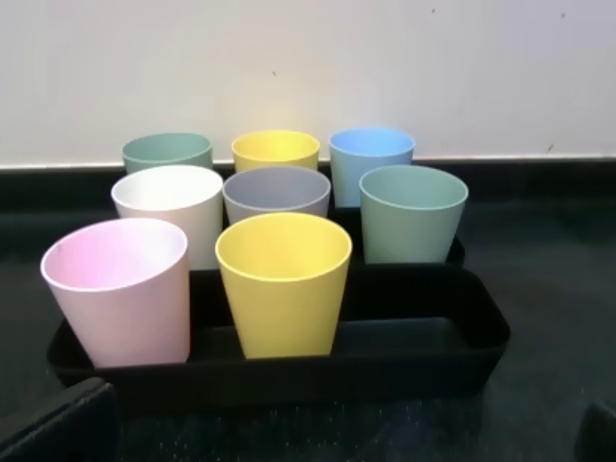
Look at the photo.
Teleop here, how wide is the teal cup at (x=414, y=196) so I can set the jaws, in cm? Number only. 6.6
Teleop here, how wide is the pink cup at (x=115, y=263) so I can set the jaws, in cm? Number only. 6.6
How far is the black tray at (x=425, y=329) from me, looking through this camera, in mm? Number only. 336
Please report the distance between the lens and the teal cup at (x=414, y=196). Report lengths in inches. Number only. 14.2
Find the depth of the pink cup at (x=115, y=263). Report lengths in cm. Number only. 29.5
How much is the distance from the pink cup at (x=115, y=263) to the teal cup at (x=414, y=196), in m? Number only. 0.212
